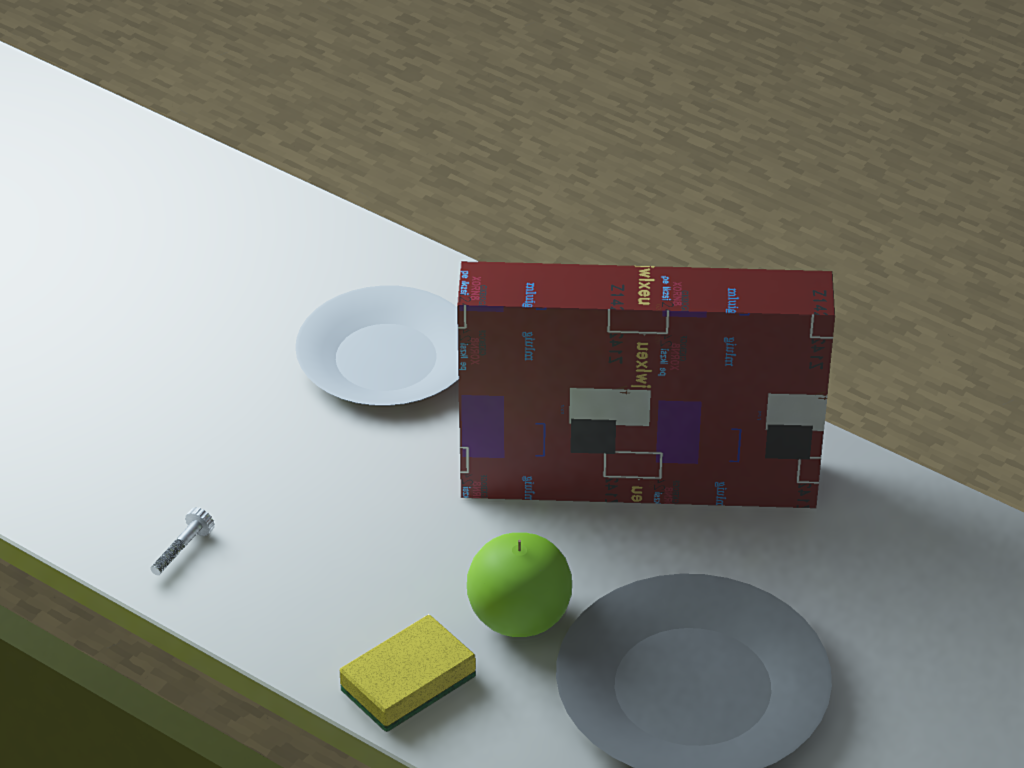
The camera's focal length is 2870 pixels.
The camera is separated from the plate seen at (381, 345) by 247 cm.
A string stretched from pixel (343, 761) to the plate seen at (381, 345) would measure 82 cm.
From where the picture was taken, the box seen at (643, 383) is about 224 cm away.
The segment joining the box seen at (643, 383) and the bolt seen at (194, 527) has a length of 38 cm.
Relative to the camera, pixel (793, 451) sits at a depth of 229 cm.
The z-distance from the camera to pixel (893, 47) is 414 cm.
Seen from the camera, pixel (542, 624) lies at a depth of 219 cm.
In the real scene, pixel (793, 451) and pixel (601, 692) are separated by 26 cm, point to point.
